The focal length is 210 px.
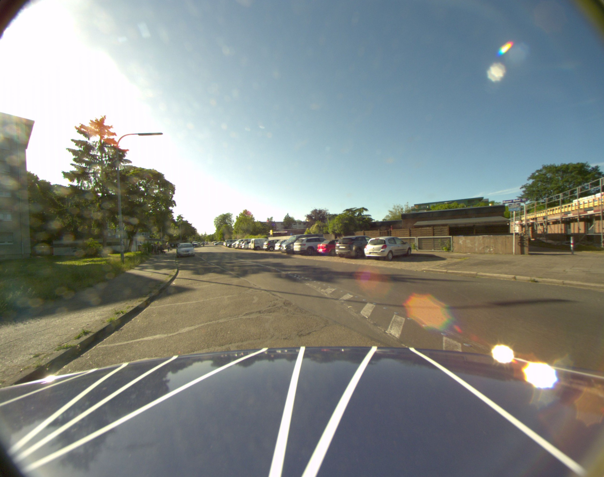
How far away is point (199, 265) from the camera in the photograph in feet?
48.4

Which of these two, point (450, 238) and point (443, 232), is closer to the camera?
point (443, 232)

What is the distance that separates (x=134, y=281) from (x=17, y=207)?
98.5 ft

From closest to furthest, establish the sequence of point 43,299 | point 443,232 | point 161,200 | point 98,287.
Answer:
point 43,299, point 98,287, point 443,232, point 161,200

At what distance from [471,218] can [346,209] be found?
651 inches

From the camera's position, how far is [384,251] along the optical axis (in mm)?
13057

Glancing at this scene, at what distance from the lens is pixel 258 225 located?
72645mm

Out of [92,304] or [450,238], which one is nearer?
[92,304]

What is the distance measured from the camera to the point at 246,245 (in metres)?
36.3

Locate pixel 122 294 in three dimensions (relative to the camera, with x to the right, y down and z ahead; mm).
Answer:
(-5871, 1763, 6907)

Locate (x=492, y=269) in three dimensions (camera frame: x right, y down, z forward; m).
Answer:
(7.88, 1.20, 8.83)

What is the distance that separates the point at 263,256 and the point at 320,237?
5.82 m

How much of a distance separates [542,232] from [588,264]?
71.3 feet

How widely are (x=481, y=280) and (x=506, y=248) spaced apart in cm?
758

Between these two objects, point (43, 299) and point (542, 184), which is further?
point (542, 184)

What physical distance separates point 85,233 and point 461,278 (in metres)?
62.0

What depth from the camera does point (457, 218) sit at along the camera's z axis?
61.4ft

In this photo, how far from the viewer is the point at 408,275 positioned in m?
8.76

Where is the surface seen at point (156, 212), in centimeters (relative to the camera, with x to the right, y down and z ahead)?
(-2258, -433, 3267)

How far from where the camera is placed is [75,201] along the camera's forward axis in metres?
22.8

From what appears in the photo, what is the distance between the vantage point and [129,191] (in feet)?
84.8

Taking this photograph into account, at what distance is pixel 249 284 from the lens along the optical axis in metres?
8.04

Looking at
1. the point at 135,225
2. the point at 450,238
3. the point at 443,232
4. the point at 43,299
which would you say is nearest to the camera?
the point at 43,299
